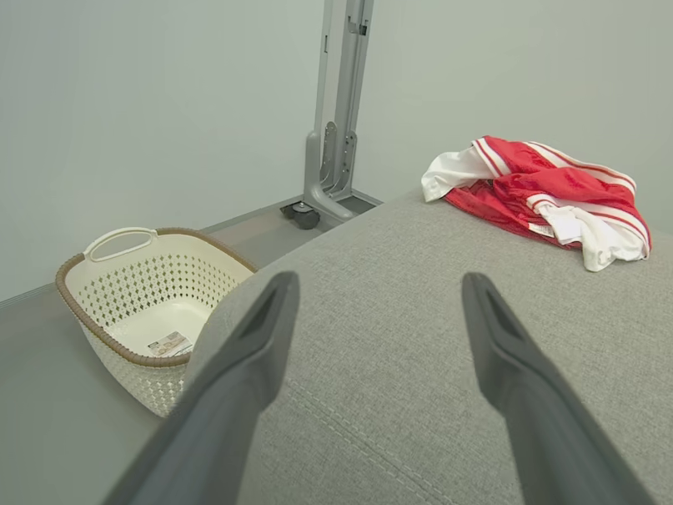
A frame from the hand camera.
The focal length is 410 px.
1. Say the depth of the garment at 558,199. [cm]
Looks like 44.0 centimeters.
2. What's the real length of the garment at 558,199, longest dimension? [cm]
Roughly 23.4 centimeters.
